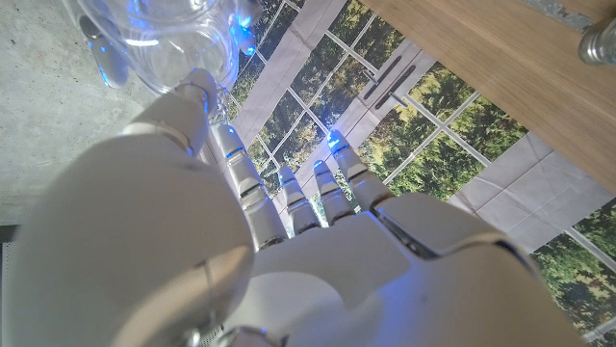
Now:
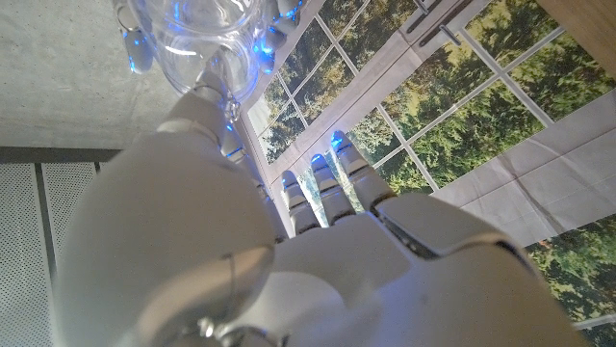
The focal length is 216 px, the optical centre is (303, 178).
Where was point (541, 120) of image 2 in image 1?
[481, 161]
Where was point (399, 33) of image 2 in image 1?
[358, 99]
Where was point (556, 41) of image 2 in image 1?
[477, 101]
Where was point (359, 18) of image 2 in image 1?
[324, 89]
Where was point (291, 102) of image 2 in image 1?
[271, 160]
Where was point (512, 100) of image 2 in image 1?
[456, 147]
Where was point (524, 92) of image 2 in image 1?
[463, 140]
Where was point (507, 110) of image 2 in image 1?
[454, 155]
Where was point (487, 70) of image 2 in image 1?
[431, 125]
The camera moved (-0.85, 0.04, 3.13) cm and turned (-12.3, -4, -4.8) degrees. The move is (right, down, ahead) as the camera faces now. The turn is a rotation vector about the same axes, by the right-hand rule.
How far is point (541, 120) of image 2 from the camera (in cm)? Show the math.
Same point in image 1: (481, 161)
Lens distortion: small
With the camera's turn undone = (481, 161) rotated by (12.3, 4, 4.8) degrees = (518, 128)
Disparity in x = 518 - 541 = -23 px
Pixels from centre = 518 - 303 = 215 px
Depth = (focal length * move right - pixels from centre * move ahead) / disparity = (216 * (-0.85) - 215 * 3.13) / (-23) = (-183.6 - 672.95) / (-23) = -856.55 / (-23) = 37.2 cm
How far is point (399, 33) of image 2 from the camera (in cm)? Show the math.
Same point in image 1: (358, 99)
Lens distortion: small, but non-square pixels can throw off triangulation
Depth by eye ~ 50.1 cm
